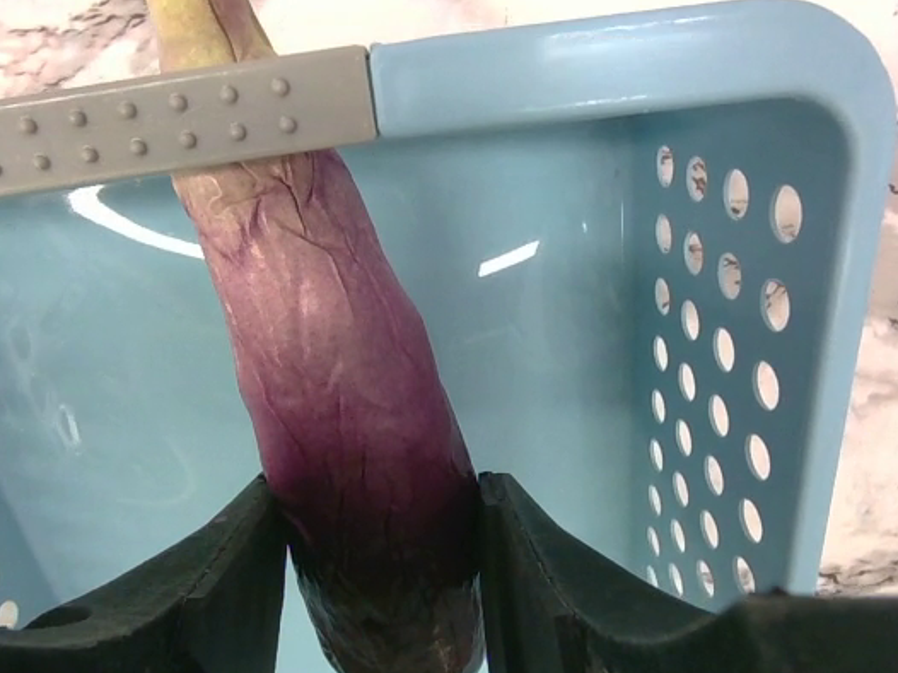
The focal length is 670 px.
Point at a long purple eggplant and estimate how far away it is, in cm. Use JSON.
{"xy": [333, 378], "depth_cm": 10.9}
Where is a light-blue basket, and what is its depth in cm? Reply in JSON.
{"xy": [757, 327], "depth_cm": 14.4}
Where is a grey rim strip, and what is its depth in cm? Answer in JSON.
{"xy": [110, 137], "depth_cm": 9.8}
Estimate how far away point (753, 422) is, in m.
0.15
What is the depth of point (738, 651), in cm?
3.9
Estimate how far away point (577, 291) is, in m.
0.20
